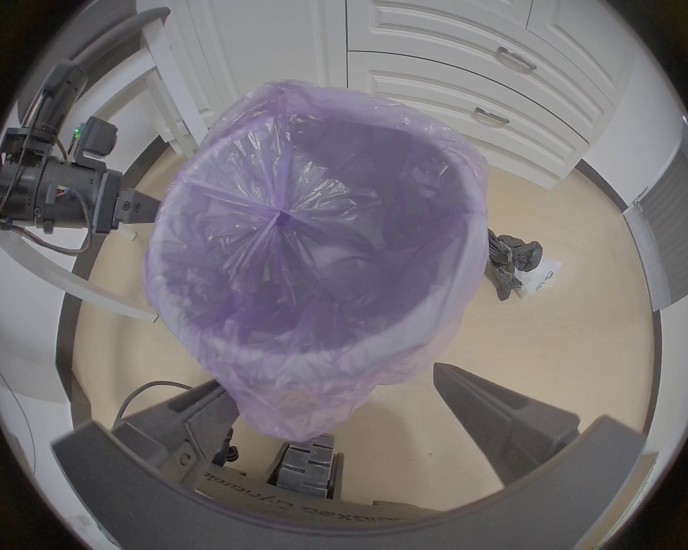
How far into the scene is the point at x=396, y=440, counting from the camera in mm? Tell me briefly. 229 millimetres, roughly.
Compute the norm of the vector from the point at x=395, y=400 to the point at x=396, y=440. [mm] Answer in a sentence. The distance is about 71 millimetres.
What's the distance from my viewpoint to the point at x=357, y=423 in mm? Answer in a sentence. It's roughly 243 millimetres from the lens.
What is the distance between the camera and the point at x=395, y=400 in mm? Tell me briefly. Somewhere near 255 millimetres.
